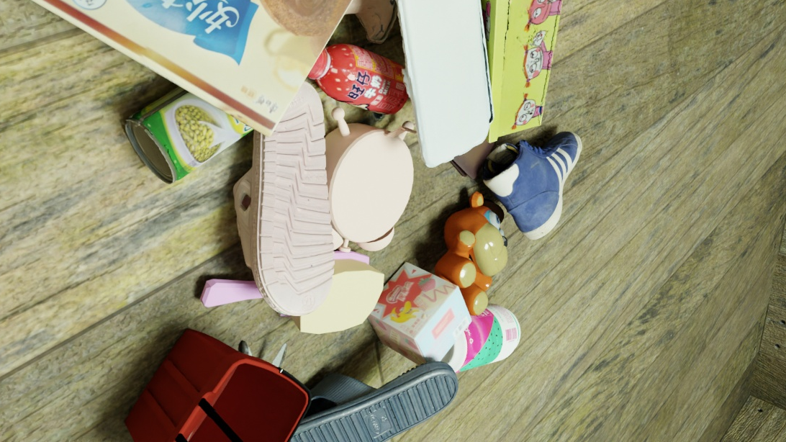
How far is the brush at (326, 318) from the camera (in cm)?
72.8
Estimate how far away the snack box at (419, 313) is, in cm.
86.7
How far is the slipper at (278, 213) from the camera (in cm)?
67.1
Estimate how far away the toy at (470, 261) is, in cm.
91.4
